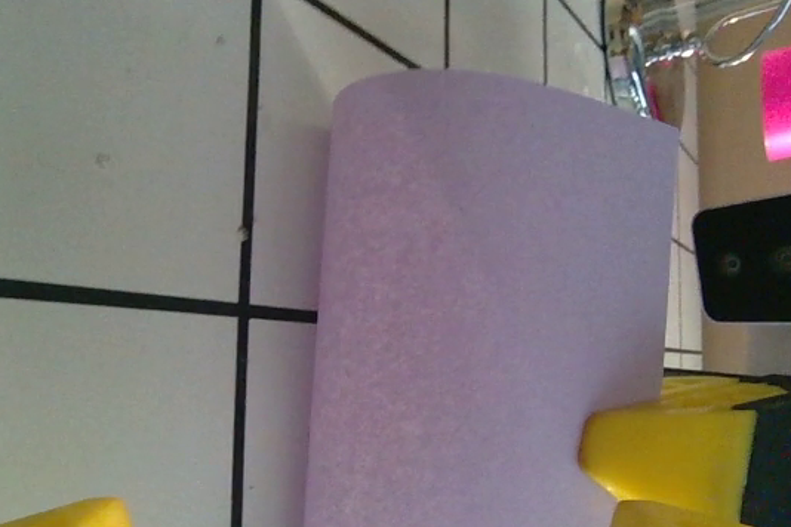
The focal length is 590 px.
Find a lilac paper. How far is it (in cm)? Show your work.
Position in the image: (499, 206)
Endpoints: (316, 364), (658, 387)
Apparent size = sqrt((658 - 316)^2 + (387 - 364)^2) = 343 px
True size ≈ 9.5 cm
Distance from the camera = focal length * true size / apparent size = 590 * 9.5 / 343 = 16.3 cm
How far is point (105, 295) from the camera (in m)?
0.13
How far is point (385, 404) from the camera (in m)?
0.15
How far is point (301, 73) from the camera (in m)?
0.18
